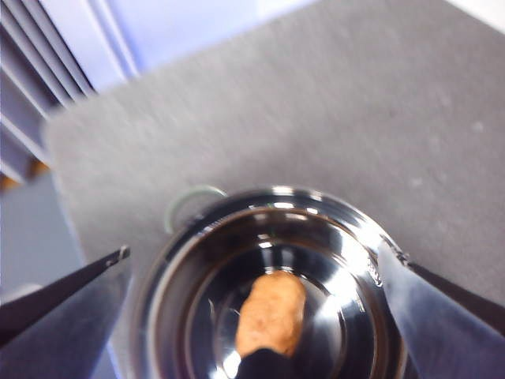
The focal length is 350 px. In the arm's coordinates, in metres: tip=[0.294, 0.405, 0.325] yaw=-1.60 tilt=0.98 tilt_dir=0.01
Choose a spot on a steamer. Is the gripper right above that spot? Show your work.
Steamer: pixel (211, 260)
Going straight down, the gripper lands at: (270, 373)
Offset right in the image ~ -0.059 m
Offset up in the image ~ 0.092 m
Image right, in the arm's axes = (cos(yaw), sin(yaw)) = (cos(-1.60), sin(-1.60)) = (-0.029, -1.000)
Image up, in the arm's axes = (-sin(yaw), cos(yaw)) = (1.000, -0.029)
Move = offset right * image right + offset up * image up = -0.059 * (-0.029, -1.000) + 0.092 * (1.000, -0.029) = (0.094, 0.056) m
New position = tip + move = (0.294, 0.405) + (0.094, 0.056) = (0.388, 0.461) m
Distance to move = sqrt(0.094**2 + 0.056**2) = 0.109 m
Lined up (within 0.02 m)? 0.109 >= 0.02, so no
